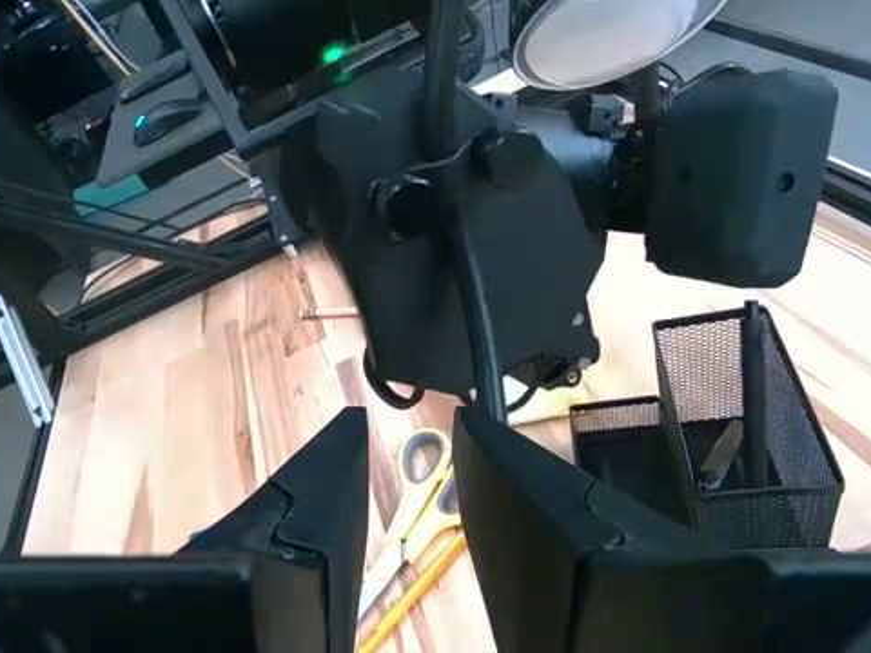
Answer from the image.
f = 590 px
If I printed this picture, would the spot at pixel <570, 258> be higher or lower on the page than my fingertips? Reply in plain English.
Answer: In the picture, the spot at pixel <570, 258> appears higher than the fingertips.
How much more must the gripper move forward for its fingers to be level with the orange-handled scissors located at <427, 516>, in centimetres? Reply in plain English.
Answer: Approx. 22.3cm.
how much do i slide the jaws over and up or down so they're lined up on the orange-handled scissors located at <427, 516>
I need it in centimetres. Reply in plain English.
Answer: Slide 3.1cm right and 19.7cm down.
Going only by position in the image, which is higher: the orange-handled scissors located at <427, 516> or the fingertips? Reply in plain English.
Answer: In the image, the fingertips appear higher than the orange-handled scissors located at <427, 516>.
